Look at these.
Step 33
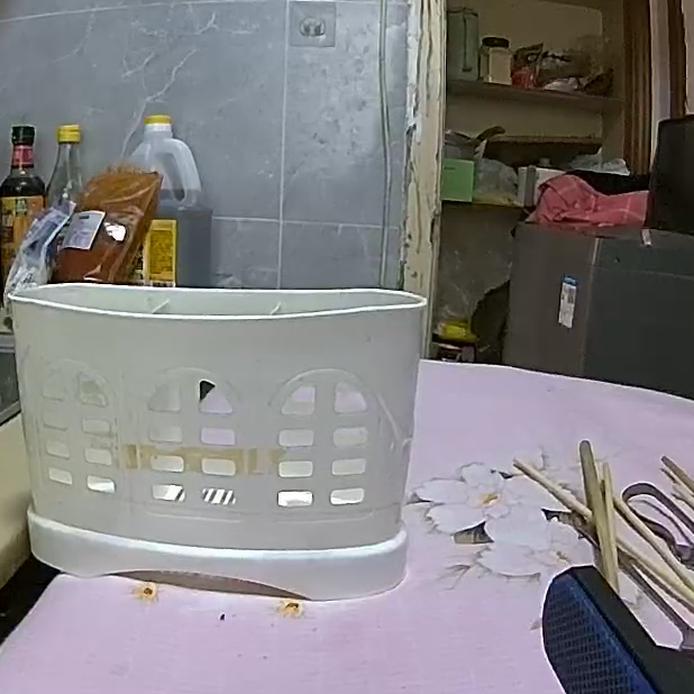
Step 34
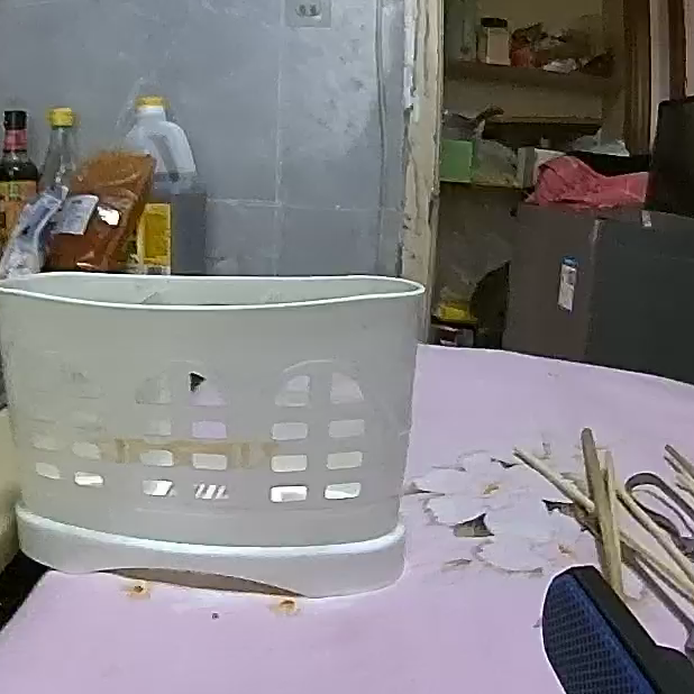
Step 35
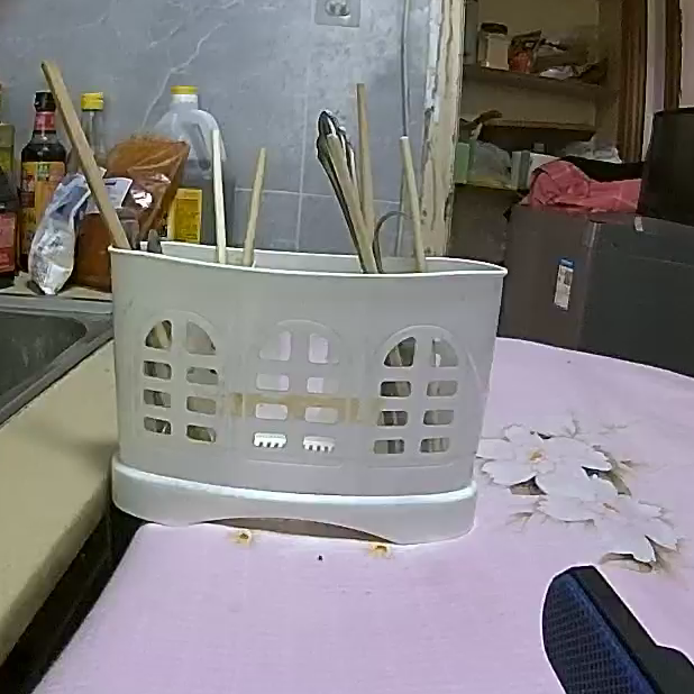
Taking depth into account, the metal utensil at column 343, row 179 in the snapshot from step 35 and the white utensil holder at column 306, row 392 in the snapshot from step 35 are 11 cm apart.
